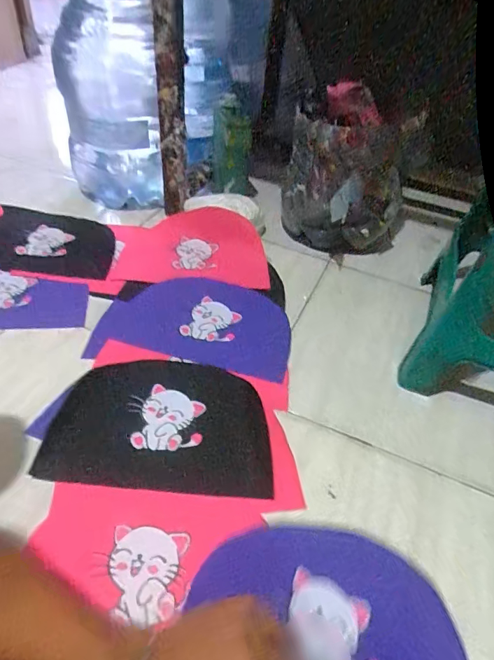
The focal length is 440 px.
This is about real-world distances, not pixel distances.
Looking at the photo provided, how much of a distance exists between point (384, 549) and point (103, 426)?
0.37m

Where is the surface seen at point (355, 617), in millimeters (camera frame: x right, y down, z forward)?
(109, 290, 441)

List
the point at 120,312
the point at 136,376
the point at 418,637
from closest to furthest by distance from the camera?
the point at 418,637, the point at 136,376, the point at 120,312

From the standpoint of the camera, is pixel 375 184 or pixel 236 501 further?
pixel 375 184

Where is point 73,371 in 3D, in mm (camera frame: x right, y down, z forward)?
(-253, 61, 637)

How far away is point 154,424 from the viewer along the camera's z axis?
1.910 ft

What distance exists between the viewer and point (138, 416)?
1.930ft

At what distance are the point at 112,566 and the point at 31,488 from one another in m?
0.13

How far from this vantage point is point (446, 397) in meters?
0.66

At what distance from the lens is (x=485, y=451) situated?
1.936 ft

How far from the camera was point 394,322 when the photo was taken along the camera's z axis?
0.76 metres

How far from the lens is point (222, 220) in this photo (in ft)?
2.92

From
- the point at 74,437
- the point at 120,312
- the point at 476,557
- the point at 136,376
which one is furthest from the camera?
the point at 120,312

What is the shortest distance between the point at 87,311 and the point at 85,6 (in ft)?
1.84

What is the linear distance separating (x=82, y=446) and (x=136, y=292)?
0.32 meters

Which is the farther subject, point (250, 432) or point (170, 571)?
point (250, 432)

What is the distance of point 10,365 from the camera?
636 millimetres

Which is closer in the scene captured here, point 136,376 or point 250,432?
point 250,432

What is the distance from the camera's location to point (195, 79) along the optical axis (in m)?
1.09

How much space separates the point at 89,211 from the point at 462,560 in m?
0.96

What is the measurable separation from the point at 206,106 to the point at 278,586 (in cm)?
101.7

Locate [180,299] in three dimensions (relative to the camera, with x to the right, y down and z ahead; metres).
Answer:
(-0.118, -0.054, 0.771)

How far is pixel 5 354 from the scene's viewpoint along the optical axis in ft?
2.13
